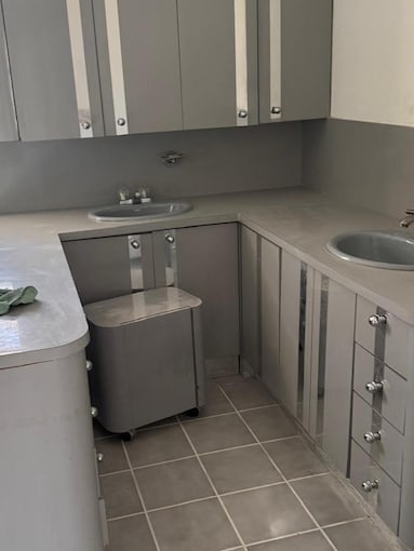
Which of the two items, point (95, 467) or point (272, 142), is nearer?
point (95, 467)

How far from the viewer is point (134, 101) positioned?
2.75 meters

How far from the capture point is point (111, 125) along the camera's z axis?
2.75 m

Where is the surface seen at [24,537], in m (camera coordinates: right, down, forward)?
(-0.46, 0.66, 1.59)

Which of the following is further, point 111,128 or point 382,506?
point 111,128

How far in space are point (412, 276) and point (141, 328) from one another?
1.02 metres

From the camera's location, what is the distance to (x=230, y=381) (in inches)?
117

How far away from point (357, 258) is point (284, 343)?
57 centimetres

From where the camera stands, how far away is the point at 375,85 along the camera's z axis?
2.63 meters

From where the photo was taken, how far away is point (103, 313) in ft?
8.22

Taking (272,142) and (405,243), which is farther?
(272,142)

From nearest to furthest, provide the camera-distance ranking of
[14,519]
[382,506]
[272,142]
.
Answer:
1. [14,519]
2. [382,506]
3. [272,142]

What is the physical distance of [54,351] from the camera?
4.97 feet

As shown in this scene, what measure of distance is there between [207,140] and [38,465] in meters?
2.00

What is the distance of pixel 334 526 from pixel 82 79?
1.97 meters

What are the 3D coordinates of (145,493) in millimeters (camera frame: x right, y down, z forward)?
(-215, 757, 2211)

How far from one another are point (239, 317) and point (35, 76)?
137 cm

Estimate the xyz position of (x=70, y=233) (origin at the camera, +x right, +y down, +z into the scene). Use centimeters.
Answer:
(-56, -17, 261)

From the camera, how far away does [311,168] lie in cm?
324

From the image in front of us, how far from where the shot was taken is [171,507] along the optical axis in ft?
7.02

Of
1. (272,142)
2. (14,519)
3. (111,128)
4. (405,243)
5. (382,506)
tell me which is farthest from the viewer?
(272,142)

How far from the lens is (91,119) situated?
107 inches

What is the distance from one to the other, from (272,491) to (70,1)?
204 cm
